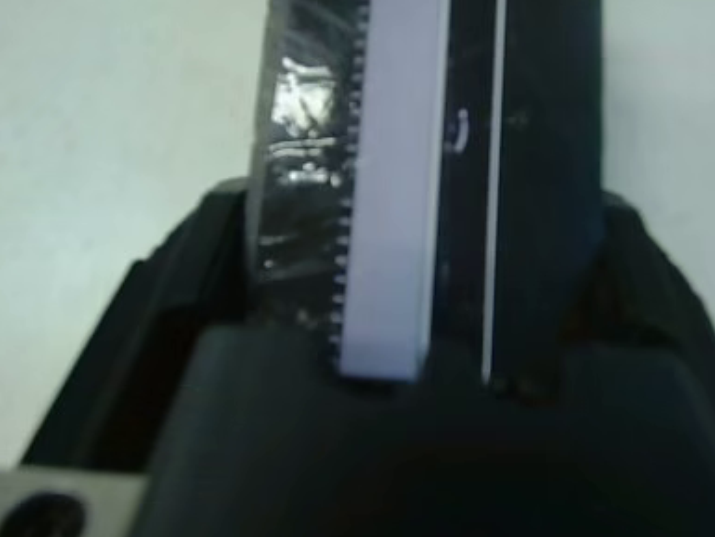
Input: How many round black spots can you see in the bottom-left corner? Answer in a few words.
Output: One black spot
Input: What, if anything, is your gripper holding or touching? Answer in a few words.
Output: A dark, glossy object with a pale stripe
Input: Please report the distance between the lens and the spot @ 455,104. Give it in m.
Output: 0.087 metres.
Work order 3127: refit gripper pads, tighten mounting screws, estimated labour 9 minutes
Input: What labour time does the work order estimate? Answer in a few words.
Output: 9 minutes
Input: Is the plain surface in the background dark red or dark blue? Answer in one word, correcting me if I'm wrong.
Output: White
